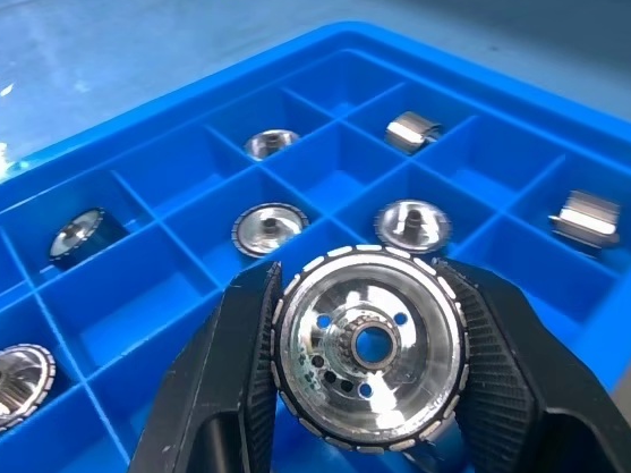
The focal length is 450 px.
How far are pixel (32, 309) and pixel (245, 234) from each other?
1) 1.9 centimetres
2) 5.4 centimetres
3) 3.2 centimetres
4) 9.2 centimetres
4)
Any idea how far pixel (161, 132) is from pixel (341, 34)?
1) 20.3 centimetres
2) 12.6 centimetres
2)
Find the depth of pixel (161, 132).
1) 22.8 centimetres
2) 14.5 centimetres
1)
Which object, pixel (245, 234) or pixel (596, 438), has more distance to the camera?
1) pixel (596, 438)
2) pixel (245, 234)
2)
How long would a straight line from pixel (327, 376) to pixel (596, 438) be?
1) 2.0 centimetres
2) 0.5 centimetres
3) 1.0 centimetres
4) 4.1 centimetres
4)
